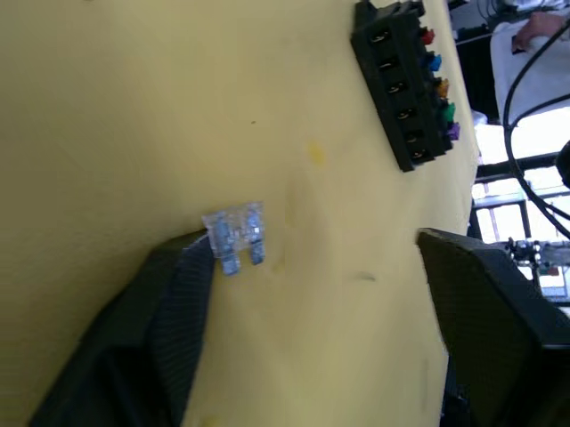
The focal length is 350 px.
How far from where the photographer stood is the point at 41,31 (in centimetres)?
6.8

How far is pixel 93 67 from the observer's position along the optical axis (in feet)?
0.246

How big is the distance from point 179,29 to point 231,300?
0.075m

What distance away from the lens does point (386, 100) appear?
20.6cm

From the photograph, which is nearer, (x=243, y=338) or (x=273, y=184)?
(x=243, y=338)

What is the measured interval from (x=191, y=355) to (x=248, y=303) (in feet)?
0.087

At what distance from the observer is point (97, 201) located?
7.1 cm

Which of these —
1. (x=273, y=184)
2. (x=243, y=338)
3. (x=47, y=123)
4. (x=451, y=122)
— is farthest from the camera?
(x=451, y=122)

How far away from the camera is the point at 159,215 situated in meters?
0.082

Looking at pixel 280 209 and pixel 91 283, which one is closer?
pixel 91 283

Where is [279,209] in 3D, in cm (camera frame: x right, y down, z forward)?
(-0.2, 0.0, 11.7)

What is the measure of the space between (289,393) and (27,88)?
3.96 inches

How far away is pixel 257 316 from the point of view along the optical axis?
10.0 cm

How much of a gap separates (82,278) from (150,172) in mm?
28

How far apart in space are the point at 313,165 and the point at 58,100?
0.090 metres

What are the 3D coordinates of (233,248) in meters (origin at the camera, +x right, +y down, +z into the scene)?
(-0.014, 0.011, 0.096)

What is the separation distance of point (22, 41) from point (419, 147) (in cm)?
20.5

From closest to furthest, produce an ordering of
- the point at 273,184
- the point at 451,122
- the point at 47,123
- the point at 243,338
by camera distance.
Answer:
the point at 47,123
the point at 243,338
the point at 273,184
the point at 451,122

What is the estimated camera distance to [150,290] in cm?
6.6

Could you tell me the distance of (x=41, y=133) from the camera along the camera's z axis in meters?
0.065

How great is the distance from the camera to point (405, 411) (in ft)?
0.550

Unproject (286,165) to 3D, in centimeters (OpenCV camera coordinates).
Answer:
(0.1, -1.5, 12.4)

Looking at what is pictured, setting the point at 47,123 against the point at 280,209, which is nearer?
the point at 47,123
